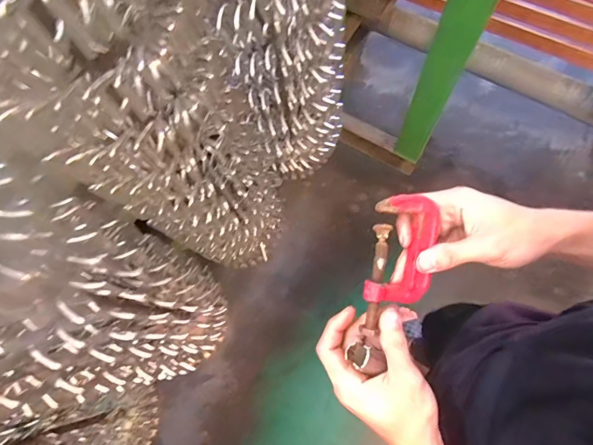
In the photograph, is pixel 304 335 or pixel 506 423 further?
pixel 304 335

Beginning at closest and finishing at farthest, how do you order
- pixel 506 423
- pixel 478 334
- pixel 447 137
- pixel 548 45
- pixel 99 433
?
pixel 506 423
pixel 478 334
pixel 99 433
pixel 548 45
pixel 447 137

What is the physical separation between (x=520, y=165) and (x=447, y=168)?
1.077ft

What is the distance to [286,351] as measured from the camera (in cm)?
142.1

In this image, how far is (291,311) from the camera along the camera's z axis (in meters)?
1.427

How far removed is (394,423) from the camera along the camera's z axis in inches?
11.54

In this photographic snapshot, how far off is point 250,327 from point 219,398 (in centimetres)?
28.1

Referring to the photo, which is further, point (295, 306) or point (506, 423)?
point (295, 306)

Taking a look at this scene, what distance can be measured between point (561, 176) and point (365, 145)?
2.930 feet

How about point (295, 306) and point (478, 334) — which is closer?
point (478, 334)

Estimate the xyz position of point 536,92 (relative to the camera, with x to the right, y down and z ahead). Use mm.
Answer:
(914, -495, 1381)

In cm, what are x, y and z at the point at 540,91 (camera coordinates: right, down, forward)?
(92.2, -49.7, 137.0)

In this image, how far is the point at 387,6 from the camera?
1.454 m

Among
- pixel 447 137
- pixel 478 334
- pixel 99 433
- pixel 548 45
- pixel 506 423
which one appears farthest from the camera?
pixel 447 137

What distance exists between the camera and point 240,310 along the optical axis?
4.683 feet

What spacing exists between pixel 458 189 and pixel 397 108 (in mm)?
1450

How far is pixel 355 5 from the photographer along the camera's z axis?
56.32 inches

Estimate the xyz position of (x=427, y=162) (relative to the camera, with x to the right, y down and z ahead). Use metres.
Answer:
(0.526, -0.240, 1.450)

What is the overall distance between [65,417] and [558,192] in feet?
5.695

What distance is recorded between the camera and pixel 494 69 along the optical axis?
1.396 metres

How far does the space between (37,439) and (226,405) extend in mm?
963

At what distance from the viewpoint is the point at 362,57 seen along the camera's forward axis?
1.738 m

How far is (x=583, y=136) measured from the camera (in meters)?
1.526
